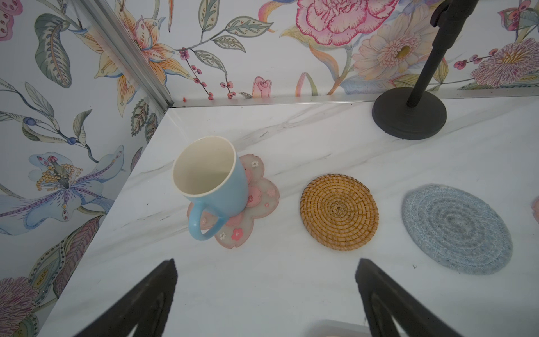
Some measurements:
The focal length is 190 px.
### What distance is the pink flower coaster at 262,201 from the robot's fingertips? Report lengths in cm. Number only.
21.3

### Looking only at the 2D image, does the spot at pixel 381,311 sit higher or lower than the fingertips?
lower

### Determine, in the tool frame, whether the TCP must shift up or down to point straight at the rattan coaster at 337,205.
down

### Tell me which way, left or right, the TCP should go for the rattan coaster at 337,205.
right

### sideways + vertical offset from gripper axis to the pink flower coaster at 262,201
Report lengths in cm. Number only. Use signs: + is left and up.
0.3, -10.1

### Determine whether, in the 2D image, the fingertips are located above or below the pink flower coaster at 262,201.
below

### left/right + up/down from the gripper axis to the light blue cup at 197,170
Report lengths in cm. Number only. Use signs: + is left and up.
9.6, -4.1

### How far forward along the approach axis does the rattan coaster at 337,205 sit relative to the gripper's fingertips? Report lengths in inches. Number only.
6.3

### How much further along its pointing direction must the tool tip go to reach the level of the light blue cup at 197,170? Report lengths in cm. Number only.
17.8

